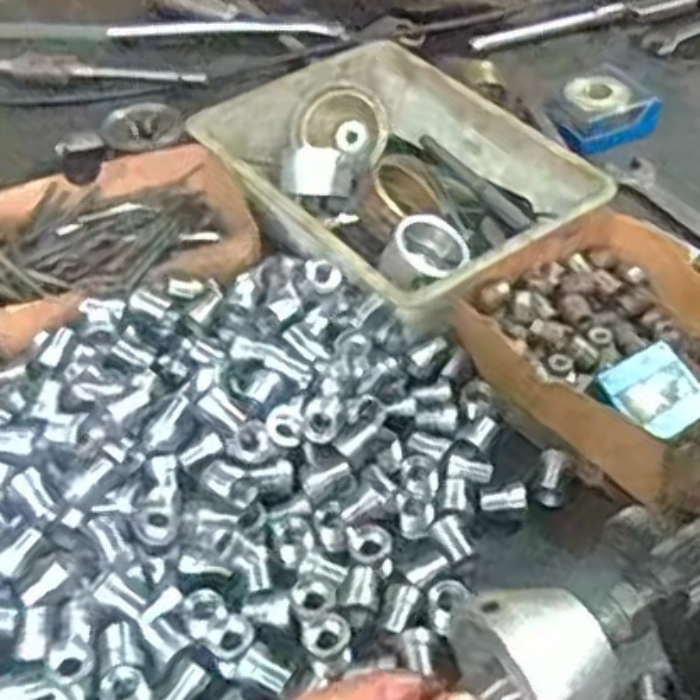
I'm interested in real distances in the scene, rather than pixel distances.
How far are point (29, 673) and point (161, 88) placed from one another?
510 mm

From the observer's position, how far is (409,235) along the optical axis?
641 mm

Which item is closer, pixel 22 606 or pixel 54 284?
pixel 22 606

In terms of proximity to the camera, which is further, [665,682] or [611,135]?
[611,135]

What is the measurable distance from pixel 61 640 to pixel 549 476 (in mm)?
247

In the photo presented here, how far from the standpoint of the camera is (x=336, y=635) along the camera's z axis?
0.498 meters

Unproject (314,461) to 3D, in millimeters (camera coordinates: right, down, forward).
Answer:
(-18, 56, 553)

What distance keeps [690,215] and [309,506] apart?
0.358 meters

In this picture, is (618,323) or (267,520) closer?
(267,520)

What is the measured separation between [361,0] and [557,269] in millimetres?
486

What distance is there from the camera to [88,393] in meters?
0.553

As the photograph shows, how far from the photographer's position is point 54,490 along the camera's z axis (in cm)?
53.4

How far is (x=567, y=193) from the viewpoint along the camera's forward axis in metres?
0.677

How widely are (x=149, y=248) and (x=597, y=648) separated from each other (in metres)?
0.466

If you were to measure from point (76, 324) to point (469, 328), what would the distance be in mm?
220

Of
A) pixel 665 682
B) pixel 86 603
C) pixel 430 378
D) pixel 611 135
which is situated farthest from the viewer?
pixel 611 135

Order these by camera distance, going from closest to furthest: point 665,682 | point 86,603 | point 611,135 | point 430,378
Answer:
point 665,682, point 86,603, point 430,378, point 611,135

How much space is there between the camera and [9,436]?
1.771 feet

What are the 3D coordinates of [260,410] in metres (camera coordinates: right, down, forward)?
(-0.045, 0.031, 0.555)

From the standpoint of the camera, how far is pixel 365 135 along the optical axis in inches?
30.42

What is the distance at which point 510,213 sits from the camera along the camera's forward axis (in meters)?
0.687

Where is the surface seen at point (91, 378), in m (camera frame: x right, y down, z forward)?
(-0.133, 0.014, 0.564)

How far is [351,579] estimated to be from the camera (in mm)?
518
